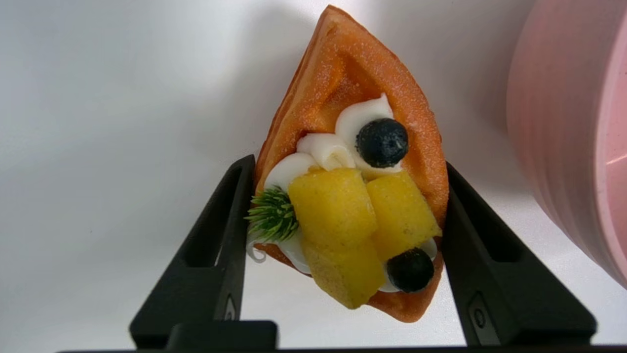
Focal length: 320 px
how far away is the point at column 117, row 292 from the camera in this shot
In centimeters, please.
14.9 centimeters
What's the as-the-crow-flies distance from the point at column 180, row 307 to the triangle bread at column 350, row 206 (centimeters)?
4.6 centimeters
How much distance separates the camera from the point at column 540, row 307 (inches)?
2.7 inches
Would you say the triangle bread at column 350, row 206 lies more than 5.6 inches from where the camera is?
No
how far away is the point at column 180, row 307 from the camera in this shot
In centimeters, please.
6.9 centimeters
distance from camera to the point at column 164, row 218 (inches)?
5.6 inches
